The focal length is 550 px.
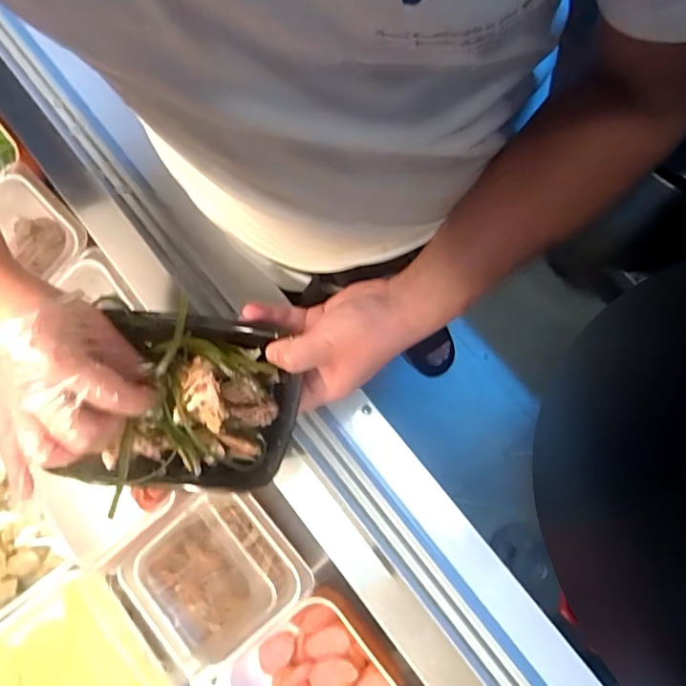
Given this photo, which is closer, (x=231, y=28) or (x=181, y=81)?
(x=231, y=28)

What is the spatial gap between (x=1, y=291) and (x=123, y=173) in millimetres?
258

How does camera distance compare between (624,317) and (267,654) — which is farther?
(624,317)

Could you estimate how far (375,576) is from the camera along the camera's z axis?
51.1 centimetres

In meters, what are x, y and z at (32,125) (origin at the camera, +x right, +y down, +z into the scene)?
(-0.353, -0.248, 0.622)

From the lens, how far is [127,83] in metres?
0.29

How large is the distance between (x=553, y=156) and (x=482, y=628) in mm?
389

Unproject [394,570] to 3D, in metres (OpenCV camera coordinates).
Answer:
(0.048, 0.212, 0.508)

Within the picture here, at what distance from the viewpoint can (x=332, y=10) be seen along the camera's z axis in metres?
0.24

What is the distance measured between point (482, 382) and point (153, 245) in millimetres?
1085

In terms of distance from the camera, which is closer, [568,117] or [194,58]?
[194,58]

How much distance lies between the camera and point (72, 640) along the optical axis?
2.054 feet

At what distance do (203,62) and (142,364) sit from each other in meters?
0.24

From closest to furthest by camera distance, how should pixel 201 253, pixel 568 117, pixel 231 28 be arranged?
1. pixel 231 28
2. pixel 568 117
3. pixel 201 253

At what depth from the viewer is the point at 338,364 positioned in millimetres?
432

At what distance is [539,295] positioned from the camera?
1.58 meters

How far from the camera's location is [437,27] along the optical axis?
9.75 inches

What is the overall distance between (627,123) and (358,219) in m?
0.17

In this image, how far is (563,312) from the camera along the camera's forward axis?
1525 millimetres

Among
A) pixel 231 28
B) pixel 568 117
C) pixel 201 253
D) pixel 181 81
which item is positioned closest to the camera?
pixel 231 28

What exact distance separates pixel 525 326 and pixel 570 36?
4.352 feet

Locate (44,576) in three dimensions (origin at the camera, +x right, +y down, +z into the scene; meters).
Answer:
(-0.349, 0.273, 0.638)

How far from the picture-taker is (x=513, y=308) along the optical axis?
1.66 meters
